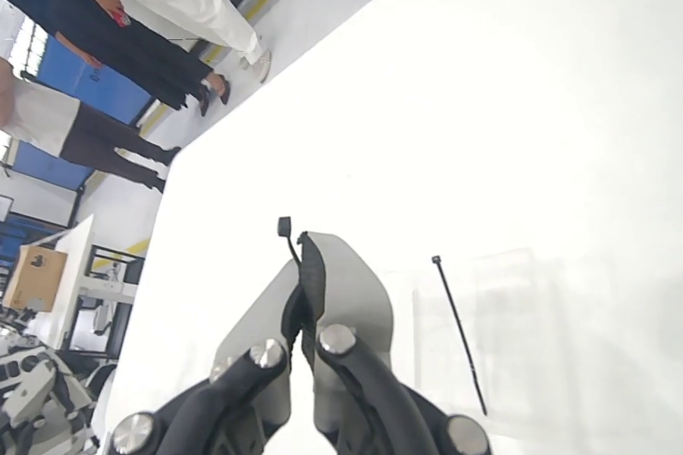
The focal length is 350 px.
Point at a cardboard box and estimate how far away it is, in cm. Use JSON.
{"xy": [32, 288], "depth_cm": 153.7}
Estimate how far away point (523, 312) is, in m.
0.211
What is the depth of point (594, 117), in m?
0.210
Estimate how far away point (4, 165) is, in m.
3.779
